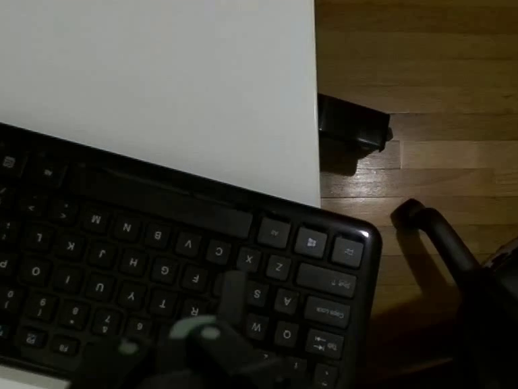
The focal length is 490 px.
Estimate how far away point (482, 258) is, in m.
1.099
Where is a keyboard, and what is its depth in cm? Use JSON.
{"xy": [25, 245], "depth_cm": 29.2}
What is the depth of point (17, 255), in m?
0.291
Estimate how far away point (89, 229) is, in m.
0.296
